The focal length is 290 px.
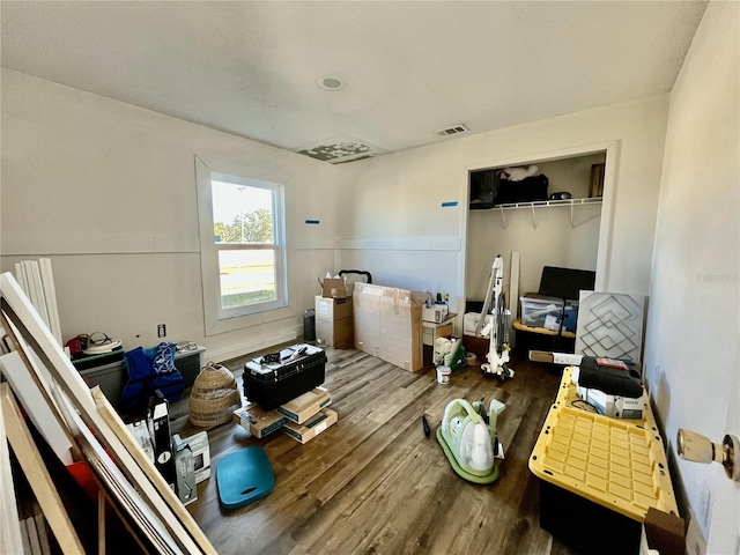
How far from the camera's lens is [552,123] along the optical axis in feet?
9.13

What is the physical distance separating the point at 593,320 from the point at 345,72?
9.64ft

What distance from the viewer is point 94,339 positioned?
2.43 m

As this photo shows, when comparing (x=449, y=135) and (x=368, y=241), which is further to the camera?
(x=368, y=241)

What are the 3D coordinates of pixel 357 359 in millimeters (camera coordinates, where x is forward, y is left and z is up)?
(3352, 139, -935)

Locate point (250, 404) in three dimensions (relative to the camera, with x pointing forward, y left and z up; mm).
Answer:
(2234, 915, -968)

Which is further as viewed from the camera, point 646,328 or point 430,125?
point 430,125

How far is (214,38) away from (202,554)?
95.5 inches

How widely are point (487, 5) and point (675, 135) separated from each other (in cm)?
159

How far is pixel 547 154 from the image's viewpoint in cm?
282

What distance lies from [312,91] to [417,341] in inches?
97.0

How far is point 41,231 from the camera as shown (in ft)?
7.20

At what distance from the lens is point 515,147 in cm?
299

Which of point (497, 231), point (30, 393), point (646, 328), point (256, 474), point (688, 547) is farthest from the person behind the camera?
point (497, 231)

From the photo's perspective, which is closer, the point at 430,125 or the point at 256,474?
the point at 256,474

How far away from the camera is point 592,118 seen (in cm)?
259

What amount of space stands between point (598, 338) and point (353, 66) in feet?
9.88

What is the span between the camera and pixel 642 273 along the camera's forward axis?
2.50 metres

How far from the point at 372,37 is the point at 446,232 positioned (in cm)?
223

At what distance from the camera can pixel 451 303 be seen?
357cm

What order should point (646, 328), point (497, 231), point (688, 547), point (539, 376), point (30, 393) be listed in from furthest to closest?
1. point (497, 231)
2. point (539, 376)
3. point (646, 328)
4. point (30, 393)
5. point (688, 547)

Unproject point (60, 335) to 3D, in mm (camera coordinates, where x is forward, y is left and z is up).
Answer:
(2146, 2272, -429)

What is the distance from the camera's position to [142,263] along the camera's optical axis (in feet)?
8.84
